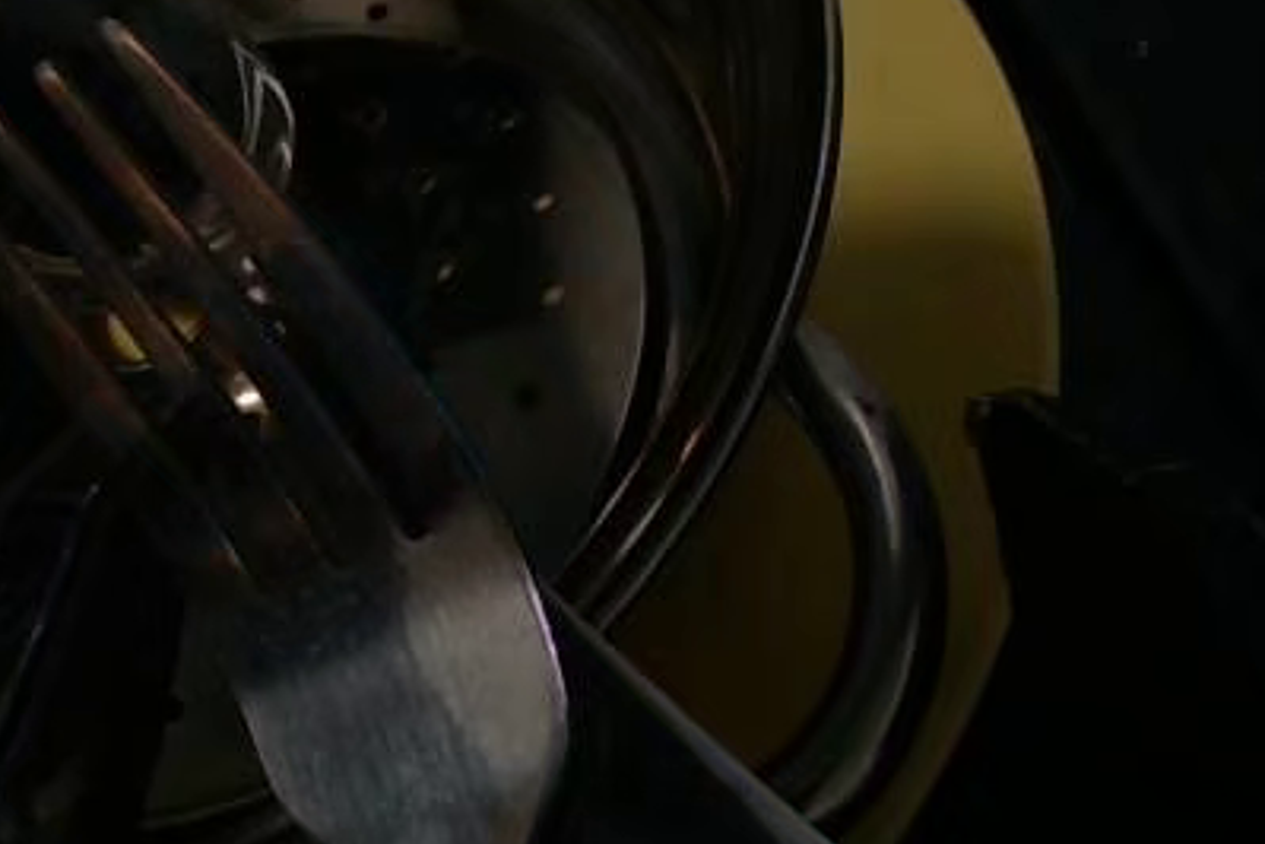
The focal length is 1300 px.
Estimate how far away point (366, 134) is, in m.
0.18
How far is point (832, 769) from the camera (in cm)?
9.4
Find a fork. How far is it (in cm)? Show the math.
Location: (366, 579)
Edges: (204, 607), (462, 458)
Size in pixels = sqrt((462 - 204)**2 + (607 - 458)**2) = 298 px
True size ~ 2.0 cm
Depth = focal length * true size / size in pixels = 1300 * 2.0 / 298 = 8.7 cm
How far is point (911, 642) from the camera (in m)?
0.10
